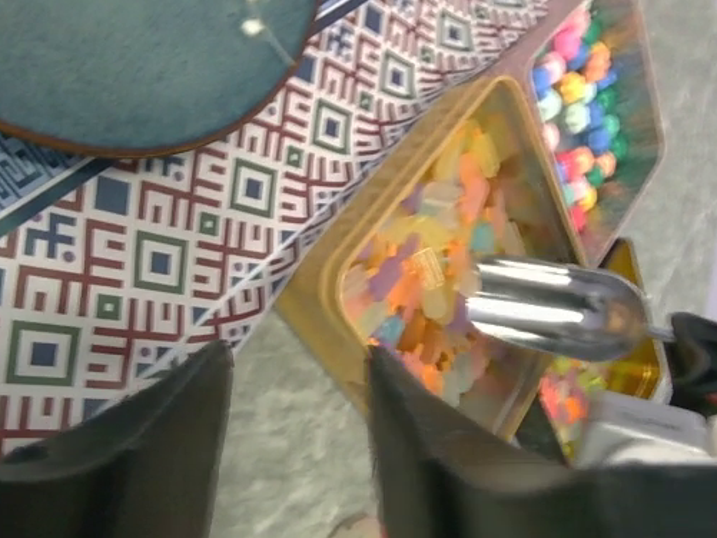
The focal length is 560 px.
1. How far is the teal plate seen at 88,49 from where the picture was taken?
~21.4 cm
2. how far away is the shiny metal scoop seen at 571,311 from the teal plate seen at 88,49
~28.7 cm
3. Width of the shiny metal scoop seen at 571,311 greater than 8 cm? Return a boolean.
false
